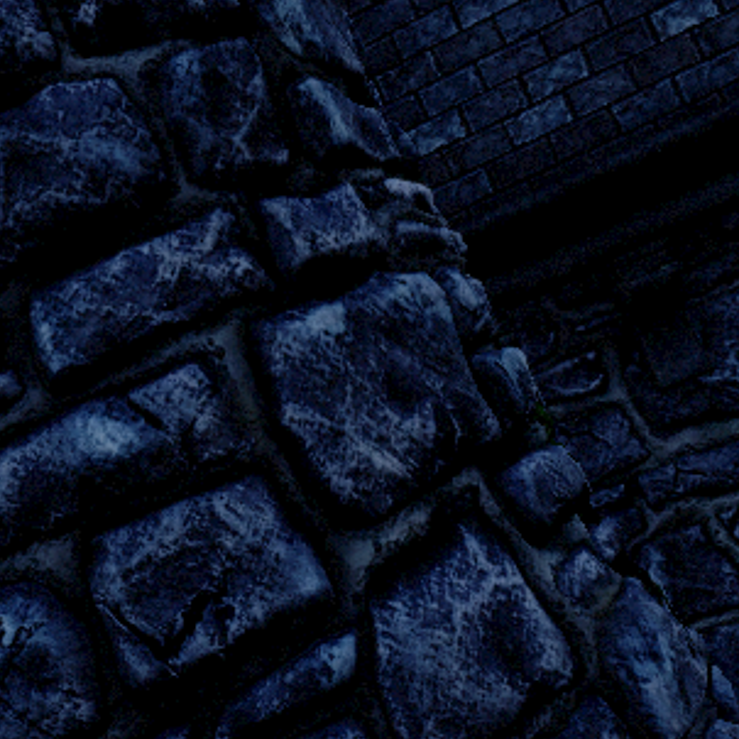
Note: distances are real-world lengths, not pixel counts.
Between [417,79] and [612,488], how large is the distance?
9.05 ft

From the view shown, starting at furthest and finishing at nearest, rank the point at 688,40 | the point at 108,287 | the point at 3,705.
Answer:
the point at 688,40 > the point at 108,287 > the point at 3,705

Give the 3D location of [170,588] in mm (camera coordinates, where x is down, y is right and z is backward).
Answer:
(551, -499, -1901)

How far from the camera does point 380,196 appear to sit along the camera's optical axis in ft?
8.69

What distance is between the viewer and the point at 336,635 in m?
1.94

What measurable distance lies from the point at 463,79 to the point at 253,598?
3.68 meters

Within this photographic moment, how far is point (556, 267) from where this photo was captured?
4649 millimetres

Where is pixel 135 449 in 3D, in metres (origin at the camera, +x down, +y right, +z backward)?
(0.21, -0.60, -1.97)

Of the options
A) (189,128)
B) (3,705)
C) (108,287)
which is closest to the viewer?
(3,705)

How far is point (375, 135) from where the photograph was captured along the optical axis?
2.81m

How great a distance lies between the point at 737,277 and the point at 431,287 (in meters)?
3.24

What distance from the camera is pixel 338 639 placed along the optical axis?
75.1 inches

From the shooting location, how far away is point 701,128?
4.48 metres

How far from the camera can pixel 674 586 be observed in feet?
16.0

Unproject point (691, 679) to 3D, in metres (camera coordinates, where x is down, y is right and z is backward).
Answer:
(1.01, 1.04, -2.49)

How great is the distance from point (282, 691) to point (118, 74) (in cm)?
179

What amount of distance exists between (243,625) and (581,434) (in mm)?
3528

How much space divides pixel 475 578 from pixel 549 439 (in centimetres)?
91

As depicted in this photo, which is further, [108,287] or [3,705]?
[108,287]

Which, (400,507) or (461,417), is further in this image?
(461,417)

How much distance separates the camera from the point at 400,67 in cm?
474

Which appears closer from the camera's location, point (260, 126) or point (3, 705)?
point (3, 705)

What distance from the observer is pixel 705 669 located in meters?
2.67
